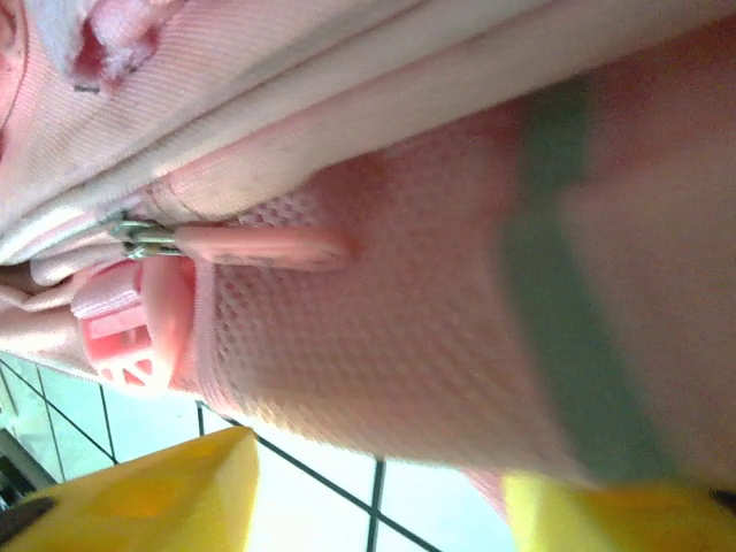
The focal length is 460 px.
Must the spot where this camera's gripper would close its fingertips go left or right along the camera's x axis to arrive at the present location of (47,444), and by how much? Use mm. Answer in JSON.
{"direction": "left", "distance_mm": 274}

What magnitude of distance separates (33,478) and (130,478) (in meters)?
0.501

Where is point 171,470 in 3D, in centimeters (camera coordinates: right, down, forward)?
(-3.1, 3.0, 7.2)

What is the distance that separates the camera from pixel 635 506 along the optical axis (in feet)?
0.196

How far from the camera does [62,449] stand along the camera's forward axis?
36.3 cm

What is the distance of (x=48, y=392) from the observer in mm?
342

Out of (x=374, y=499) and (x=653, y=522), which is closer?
(x=653, y=522)

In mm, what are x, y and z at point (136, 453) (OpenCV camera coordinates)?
(-142, 106, 276)

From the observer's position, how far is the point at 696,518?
58mm

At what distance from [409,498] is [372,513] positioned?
23mm

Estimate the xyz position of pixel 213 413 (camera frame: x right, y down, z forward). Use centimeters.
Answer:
(-7.1, 6.1, 20.9)

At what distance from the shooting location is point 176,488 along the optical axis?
0.221 ft

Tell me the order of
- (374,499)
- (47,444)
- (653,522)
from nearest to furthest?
(653,522) → (374,499) → (47,444)

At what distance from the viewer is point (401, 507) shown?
15.5cm

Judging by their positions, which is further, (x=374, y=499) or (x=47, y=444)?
(x=47, y=444)

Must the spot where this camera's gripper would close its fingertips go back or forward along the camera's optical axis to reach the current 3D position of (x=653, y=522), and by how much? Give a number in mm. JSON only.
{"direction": "back", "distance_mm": 35}

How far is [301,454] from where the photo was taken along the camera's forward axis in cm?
17.9

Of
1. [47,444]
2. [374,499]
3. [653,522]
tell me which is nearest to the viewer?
[653,522]

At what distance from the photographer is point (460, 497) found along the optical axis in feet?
0.453

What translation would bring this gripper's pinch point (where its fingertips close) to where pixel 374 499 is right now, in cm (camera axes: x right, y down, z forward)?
(0.0, 4.4, 6.9)

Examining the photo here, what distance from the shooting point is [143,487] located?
72mm

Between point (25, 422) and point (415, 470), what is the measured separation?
1.371 feet

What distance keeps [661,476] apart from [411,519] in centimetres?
11.2

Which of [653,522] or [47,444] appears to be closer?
[653,522]

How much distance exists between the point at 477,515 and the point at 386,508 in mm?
36
